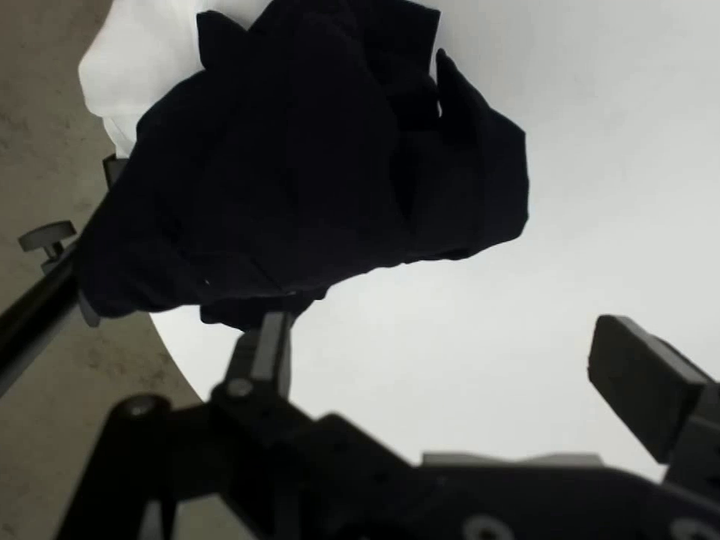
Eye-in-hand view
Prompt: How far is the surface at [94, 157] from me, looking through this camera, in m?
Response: 1.337 metres

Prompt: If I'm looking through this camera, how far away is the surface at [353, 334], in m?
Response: 0.605 metres

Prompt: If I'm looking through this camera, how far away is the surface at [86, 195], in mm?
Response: 1371 millimetres

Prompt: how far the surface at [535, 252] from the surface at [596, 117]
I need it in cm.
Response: 13.9 centimetres

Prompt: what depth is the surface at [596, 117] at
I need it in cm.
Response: 50.9 centimetres

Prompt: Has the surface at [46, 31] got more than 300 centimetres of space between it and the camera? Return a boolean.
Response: false

